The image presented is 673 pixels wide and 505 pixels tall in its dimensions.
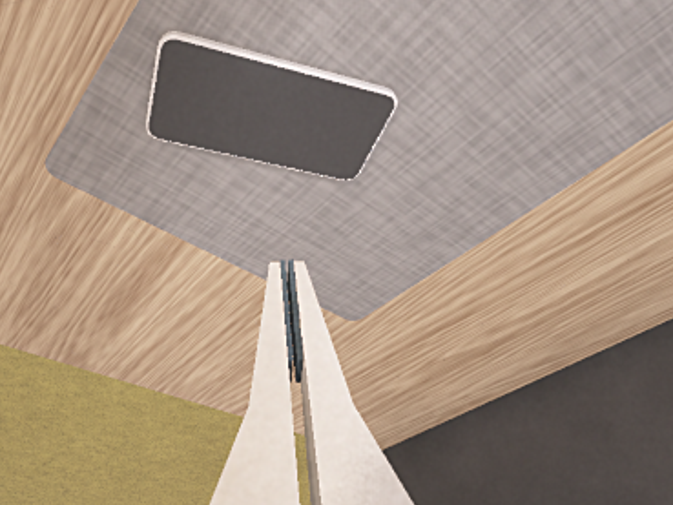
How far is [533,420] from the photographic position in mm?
662

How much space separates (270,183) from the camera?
0.366 m

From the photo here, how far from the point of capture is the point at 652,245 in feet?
1.585

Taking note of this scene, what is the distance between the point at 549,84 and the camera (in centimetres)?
34.1

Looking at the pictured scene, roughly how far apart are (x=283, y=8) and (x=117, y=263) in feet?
0.853

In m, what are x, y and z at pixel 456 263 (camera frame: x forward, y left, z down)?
(0.468, -0.102, 0.007)

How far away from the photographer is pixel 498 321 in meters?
0.548

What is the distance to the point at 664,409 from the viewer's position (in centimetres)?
57.5

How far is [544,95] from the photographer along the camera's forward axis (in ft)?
1.139

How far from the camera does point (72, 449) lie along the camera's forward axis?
7.663ft

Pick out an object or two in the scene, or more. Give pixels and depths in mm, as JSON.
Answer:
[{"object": "phone", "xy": [265, 108], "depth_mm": 309}]

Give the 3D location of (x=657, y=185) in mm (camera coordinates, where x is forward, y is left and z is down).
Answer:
(427, -242, -55)
